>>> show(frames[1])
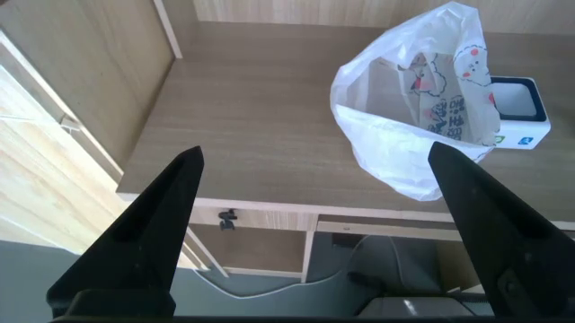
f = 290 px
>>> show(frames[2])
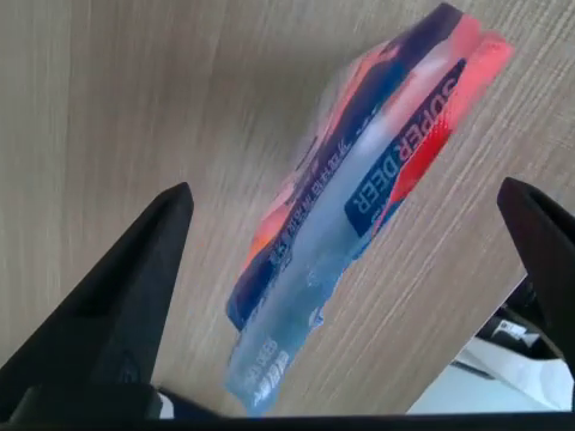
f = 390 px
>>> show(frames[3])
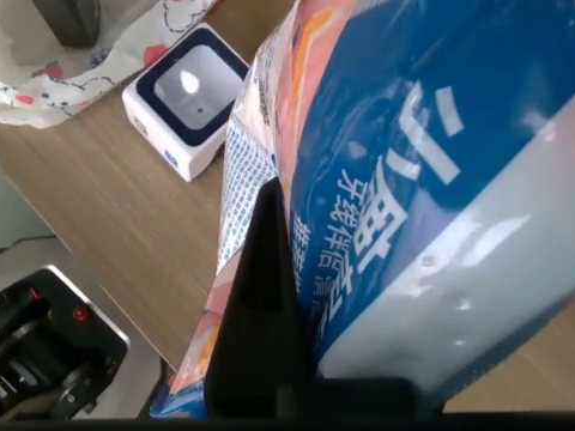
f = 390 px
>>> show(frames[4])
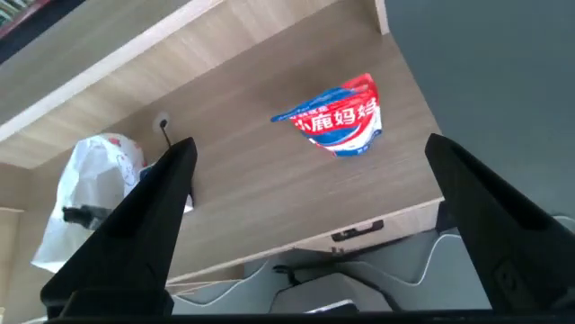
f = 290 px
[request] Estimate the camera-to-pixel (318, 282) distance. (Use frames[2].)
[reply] 113 mm
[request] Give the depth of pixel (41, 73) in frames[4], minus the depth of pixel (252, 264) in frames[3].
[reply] 473 mm
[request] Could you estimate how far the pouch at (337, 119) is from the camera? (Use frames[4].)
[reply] 435 mm
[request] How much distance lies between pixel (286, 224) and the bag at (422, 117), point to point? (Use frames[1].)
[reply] 319 mm
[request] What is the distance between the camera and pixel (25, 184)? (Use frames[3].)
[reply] 368 mm
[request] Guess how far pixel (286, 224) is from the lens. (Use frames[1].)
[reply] 557 mm
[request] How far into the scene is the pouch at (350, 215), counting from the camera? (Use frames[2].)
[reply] 103 mm
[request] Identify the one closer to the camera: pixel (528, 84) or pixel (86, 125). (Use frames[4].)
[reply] Pixel (86, 125)
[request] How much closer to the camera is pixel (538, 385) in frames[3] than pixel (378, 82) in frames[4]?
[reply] 156 mm
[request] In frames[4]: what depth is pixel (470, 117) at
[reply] 1070 mm
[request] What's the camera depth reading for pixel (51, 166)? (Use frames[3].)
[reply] 376 mm
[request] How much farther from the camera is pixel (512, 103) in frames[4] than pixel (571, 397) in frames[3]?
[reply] 630 mm
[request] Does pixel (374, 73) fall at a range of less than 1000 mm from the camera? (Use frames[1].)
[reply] Yep
